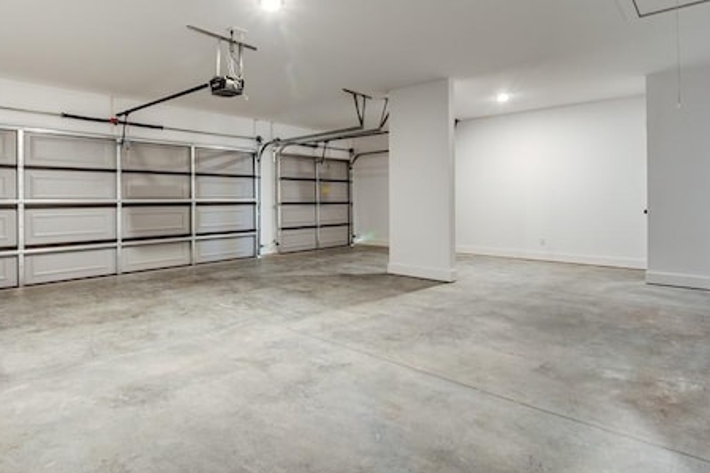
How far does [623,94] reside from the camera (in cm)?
671

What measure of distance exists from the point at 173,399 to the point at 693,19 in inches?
199

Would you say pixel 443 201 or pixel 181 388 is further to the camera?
pixel 443 201

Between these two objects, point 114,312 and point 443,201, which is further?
point 443,201

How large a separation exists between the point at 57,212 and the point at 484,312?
5.35 meters

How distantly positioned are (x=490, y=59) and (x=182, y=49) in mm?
3314

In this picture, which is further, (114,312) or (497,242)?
(497,242)

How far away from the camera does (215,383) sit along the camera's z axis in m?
2.45

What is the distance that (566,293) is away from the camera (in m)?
5.24

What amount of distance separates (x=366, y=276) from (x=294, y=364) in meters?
3.33

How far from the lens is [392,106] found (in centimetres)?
588

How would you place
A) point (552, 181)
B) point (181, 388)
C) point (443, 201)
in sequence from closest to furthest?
point (181, 388) → point (443, 201) → point (552, 181)

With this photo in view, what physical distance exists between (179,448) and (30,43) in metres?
4.05

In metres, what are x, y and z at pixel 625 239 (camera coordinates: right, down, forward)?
(4.05, -0.01, 7.12)

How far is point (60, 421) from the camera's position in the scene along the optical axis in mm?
1946

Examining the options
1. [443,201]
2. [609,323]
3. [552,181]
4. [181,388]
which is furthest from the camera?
[552,181]

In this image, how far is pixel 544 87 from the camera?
609 centimetres

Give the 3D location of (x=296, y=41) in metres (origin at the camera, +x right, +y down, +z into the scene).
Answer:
(-0.58, -1.88, 3.85)

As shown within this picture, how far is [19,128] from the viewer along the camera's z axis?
15.4ft

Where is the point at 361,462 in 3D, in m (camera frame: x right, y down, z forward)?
(0.01, 0.91, 1.82)

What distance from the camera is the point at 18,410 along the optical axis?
201 centimetres

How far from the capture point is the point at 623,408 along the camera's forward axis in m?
2.45

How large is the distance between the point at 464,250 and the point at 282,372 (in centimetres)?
656
